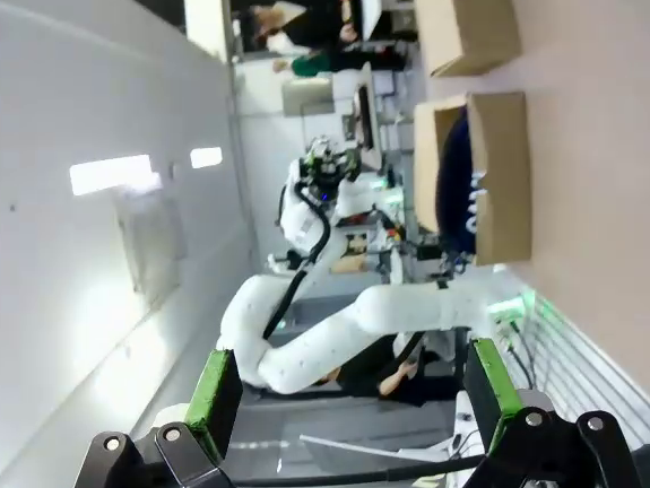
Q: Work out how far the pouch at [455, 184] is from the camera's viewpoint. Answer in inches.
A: It's 26.5 inches away.
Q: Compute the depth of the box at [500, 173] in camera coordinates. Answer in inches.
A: I'd estimate 20.1 inches.
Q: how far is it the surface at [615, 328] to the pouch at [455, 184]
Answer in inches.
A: roughly 15.2 inches
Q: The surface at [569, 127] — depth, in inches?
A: 15.6 inches.
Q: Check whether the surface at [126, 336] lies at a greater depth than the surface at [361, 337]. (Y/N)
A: Y
